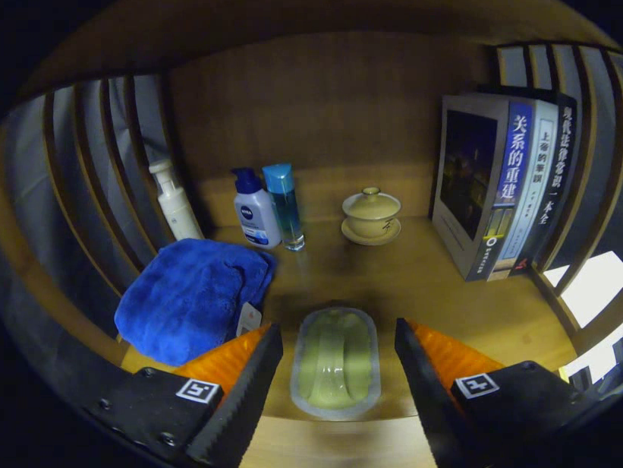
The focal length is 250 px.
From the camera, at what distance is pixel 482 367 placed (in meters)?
0.072

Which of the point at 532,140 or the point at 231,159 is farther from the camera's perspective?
the point at 231,159

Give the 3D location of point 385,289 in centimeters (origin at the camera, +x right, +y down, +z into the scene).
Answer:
(9.1, 8.0, 29.2)

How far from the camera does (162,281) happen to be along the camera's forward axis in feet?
0.841

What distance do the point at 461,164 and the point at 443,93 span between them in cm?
14.9

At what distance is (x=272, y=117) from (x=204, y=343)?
35.6cm

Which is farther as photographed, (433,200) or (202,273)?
(433,200)

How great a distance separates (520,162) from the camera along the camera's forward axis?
165 mm

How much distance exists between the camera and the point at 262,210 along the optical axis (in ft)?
1.146

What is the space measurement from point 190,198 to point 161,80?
0.280 m

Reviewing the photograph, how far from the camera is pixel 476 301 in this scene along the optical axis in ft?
0.794

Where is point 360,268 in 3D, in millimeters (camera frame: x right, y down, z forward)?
(66, 55, 334)

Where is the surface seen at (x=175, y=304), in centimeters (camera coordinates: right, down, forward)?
(-14.7, 8.5, 22.9)

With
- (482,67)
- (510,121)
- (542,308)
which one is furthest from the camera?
(482,67)

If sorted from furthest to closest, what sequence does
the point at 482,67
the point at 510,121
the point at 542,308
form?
the point at 482,67
the point at 542,308
the point at 510,121

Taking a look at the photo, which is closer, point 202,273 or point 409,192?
point 202,273

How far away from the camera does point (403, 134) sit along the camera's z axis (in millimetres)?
340

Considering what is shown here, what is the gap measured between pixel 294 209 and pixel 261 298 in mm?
146

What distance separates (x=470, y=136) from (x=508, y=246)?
157mm

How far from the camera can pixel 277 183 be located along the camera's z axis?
31.5cm

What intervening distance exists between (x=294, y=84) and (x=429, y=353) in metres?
0.394

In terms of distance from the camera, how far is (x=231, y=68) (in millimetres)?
292

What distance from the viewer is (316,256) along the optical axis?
37.1 centimetres
